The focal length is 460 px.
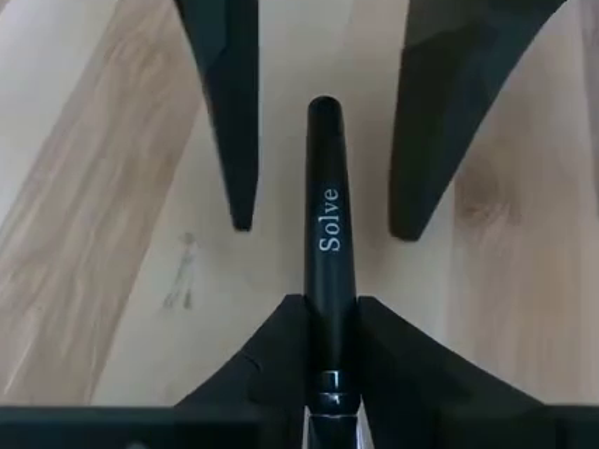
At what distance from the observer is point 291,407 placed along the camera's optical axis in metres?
0.06

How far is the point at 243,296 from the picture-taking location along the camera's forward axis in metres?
0.13

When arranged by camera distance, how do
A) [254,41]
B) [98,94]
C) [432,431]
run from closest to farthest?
[432,431] < [254,41] < [98,94]

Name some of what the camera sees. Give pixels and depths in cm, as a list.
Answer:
- black handle (324, 279): 10.0 cm

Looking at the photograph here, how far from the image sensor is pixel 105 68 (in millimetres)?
163

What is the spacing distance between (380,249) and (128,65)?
112 mm

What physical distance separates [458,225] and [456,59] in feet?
0.17

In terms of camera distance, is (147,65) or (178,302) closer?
(178,302)

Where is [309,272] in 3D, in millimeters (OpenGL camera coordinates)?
(2, -11, -103)

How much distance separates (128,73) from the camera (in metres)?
0.16

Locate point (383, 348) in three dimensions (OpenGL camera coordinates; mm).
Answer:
(15, -22, -79)

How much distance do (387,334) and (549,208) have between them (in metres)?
0.09

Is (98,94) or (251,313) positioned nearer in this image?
(251,313)

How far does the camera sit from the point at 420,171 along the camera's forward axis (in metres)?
0.11

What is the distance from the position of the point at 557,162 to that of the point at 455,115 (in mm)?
64

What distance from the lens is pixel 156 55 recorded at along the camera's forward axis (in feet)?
0.54

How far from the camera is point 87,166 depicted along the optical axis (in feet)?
0.47

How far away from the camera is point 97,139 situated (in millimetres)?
149
